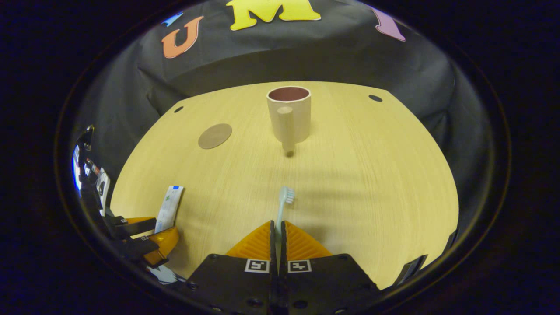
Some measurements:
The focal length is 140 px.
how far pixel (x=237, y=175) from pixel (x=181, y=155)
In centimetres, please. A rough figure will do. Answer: My estimate is 19 cm.
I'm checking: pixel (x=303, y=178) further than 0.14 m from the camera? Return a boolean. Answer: True
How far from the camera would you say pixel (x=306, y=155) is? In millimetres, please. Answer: 255 mm, roughly.
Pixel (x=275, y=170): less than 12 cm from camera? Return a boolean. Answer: False
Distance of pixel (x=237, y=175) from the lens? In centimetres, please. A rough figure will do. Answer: It's roughly 24 cm from the lens.
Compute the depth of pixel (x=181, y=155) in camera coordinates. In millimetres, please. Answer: Depth: 294 mm.
